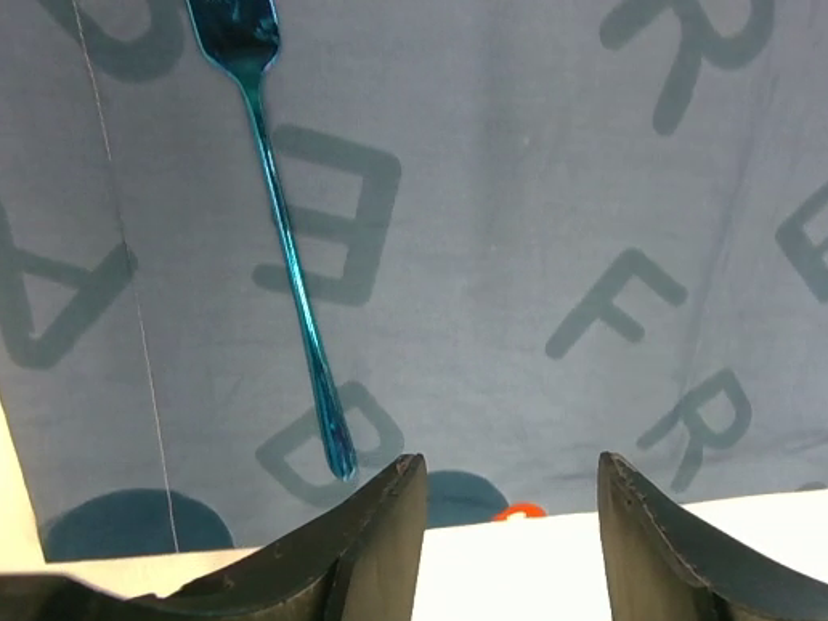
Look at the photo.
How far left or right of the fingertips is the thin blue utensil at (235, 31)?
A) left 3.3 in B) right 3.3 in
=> A)
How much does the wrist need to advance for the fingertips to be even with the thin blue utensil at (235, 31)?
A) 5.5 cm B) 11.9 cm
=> B)
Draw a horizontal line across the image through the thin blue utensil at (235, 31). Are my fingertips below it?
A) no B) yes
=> B)
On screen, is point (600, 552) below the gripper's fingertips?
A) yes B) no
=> A)
